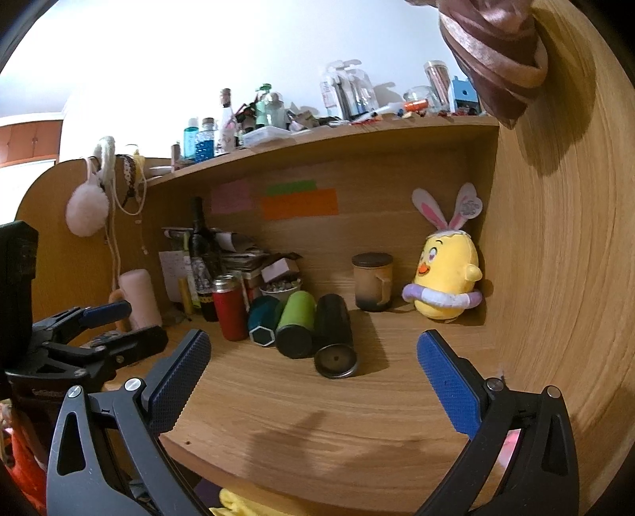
Query: What's the camera's distance to the surface at (283, 82)?
(A) 15.5 centimetres (B) 28.9 centimetres (C) 54.0 centimetres (D) 100.9 centimetres
Result: C
Query: Is the surface at (208, 302) less than 70 centimetres out from the lens?
(A) Yes (B) No
Result: A
Query: What's the distance from my viewpoint to the surface at (366, 435)?
(A) 22.3 centimetres (B) 10.4 centimetres (C) 15.2 centimetres (D) 7.1 centimetres
Result: A
Query: How far into the scene is the surface at (465, 347), counting from the camera?
(A) 15.3 centimetres (B) 50.9 centimetres (C) 34.1 centimetres (D) 22.9 centimetres
Result: C
Query: Depth to the surface at (124, 281), please.
(A) 10.9 centimetres (B) 42.7 centimetres (C) 84.5 centimetres (D) 21.6 centimetres
Result: B
Query: What depth does the camera see the surface at (362, 409) at?
(A) 26.5 centimetres (B) 16.7 centimetres
Result: A
Query: What distance separates the surface at (223, 219) from the camera?
(A) 113.6 centimetres (B) 69.5 centimetres (C) 185.6 centimetres
Result: B
Query: I need the actual distance from the surface at (283, 82) to the surface at (362, 409), not the on-screen one.
(A) 75.3 centimetres (B) 28.8 centimetres (C) 17.8 centimetres (D) 46.6 centimetres
Result: A
